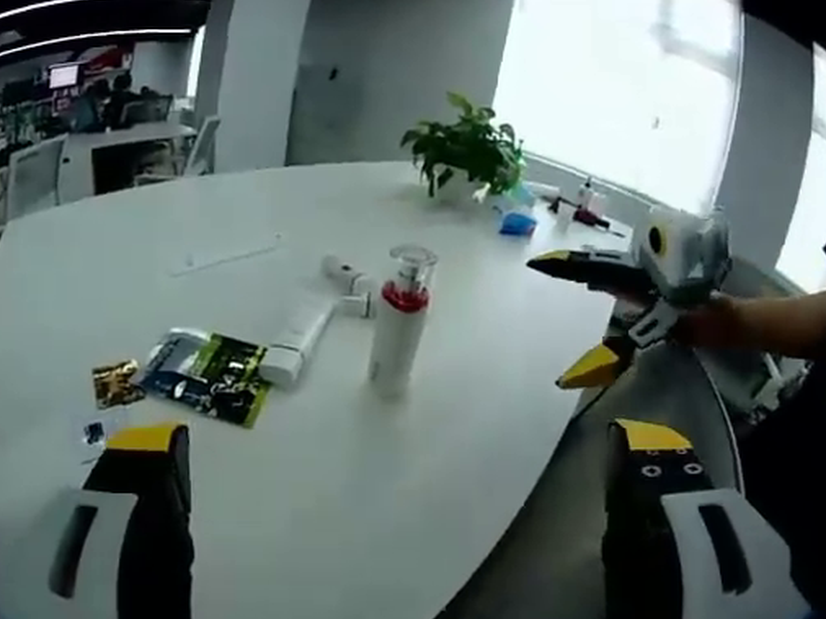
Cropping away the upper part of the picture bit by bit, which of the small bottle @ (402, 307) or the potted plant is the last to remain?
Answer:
the small bottle
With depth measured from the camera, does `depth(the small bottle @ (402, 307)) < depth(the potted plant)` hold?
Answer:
yes
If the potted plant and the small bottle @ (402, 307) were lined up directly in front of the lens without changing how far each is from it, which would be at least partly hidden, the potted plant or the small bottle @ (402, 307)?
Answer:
the potted plant
